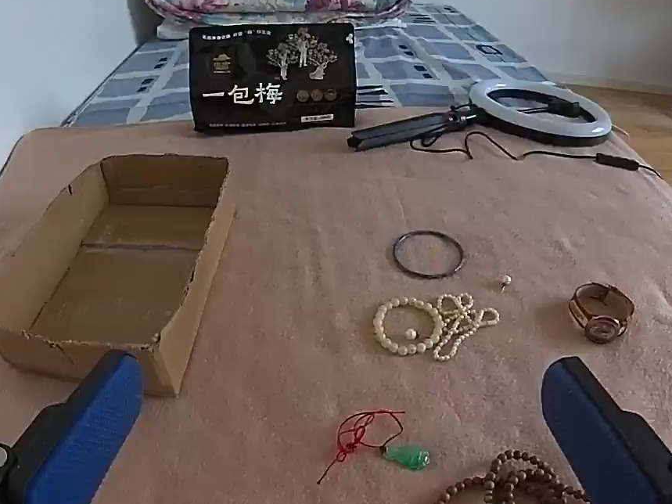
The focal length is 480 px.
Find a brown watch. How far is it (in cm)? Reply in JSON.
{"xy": [602, 311], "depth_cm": 39.5}
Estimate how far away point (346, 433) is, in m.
0.309
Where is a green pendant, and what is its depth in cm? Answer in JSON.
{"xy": [415, 459], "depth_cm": 29.0}
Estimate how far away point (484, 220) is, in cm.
51.4
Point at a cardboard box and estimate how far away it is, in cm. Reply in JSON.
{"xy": [120, 261], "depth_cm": 44.3}
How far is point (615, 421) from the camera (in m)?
0.078
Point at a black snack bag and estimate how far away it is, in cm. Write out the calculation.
Position in the image: (255, 77)
Edge pixels: (189, 80), (355, 73)
Span in the image = √((355 − 189)² + (80 − 73)²) = 166 px
Actual span ≈ 23.5 cm
Depth = focal length × actual span ÷ span in the image = 480 × 23.5 ÷ 166 = 68.0 cm
